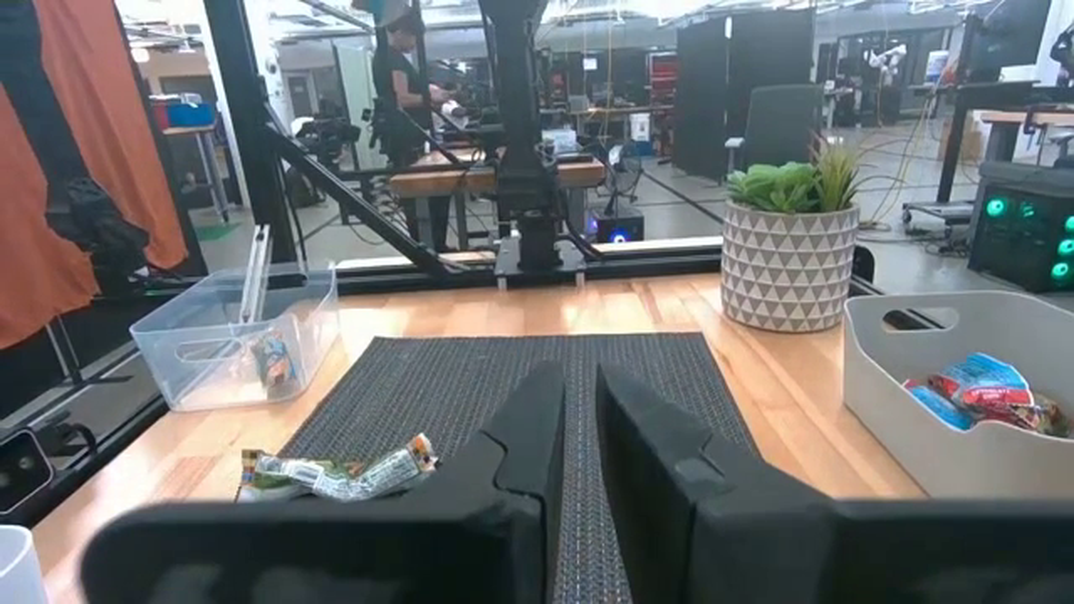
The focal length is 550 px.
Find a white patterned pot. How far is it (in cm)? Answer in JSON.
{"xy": [789, 250], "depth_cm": 52.9}
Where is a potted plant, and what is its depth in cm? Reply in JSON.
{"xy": [792, 210], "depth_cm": 53.8}
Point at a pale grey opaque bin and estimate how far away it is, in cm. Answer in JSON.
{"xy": [994, 460], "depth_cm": 27.6}
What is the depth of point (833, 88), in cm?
419.4
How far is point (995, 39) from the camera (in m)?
3.443
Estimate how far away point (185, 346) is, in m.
0.468
